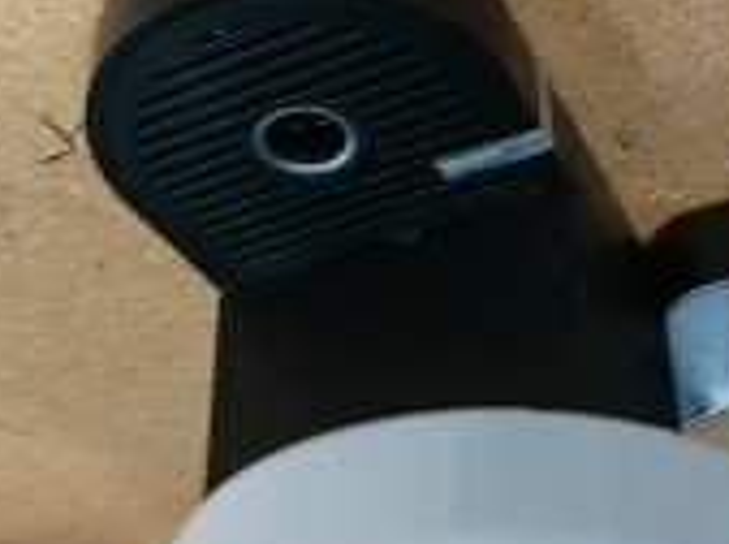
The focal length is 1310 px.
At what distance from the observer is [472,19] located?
328 millimetres

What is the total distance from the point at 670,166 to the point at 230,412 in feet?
0.51

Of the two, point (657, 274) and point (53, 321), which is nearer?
point (657, 274)

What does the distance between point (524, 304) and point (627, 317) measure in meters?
0.04

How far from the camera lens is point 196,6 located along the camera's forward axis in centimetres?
31.9

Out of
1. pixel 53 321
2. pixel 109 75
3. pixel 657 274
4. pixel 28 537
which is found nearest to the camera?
pixel 109 75

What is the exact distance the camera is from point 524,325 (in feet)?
1.17

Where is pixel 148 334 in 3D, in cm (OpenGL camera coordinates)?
(-8.0, -2.3, -49.4)

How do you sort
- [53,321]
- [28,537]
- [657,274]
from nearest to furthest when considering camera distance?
[657,274]
[53,321]
[28,537]

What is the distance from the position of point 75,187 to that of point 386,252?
0.10 metres

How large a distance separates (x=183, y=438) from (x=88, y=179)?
0.17 m

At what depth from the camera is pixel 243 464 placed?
0.37 meters

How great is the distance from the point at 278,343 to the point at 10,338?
5.86 inches

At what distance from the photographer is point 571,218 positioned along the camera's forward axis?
1.209 ft

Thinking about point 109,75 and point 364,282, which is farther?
point 364,282

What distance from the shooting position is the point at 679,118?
15.53 inches

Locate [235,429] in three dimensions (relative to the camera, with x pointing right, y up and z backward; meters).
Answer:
(-0.038, -0.046, -0.383)

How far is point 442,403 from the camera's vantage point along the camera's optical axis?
0.35 m

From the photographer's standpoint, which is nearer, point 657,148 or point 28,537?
point 657,148

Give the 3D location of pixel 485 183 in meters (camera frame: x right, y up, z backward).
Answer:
(0.034, 0.025, -0.373)

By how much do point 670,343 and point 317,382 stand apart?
0.401 ft

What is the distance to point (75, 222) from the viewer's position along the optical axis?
1.436 feet

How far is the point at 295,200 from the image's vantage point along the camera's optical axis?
0.38 meters
